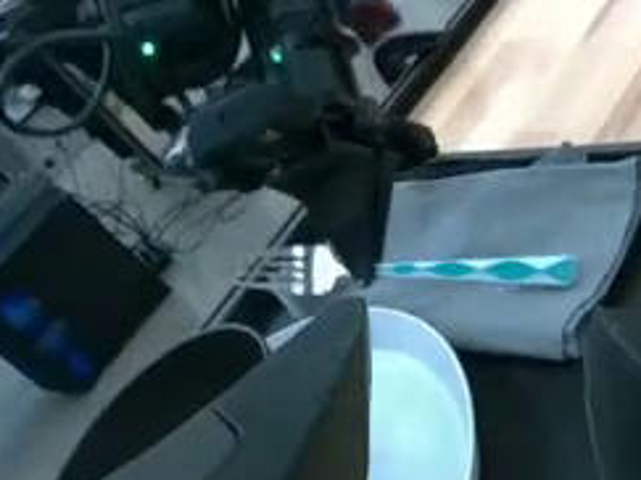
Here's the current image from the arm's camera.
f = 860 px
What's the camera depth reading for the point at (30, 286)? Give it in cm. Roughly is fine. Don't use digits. Two hundred seventy-one centimetres.
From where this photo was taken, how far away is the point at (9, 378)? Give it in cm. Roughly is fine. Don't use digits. Three hundred thirty-five centimetres.
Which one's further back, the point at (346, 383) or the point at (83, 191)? The point at (83, 191).
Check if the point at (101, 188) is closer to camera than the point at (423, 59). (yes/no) No.
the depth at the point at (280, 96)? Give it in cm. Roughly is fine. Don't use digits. Forty-three centimetres.
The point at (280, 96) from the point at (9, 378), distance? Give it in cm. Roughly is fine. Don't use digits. Three hundred nineteen centimetres.
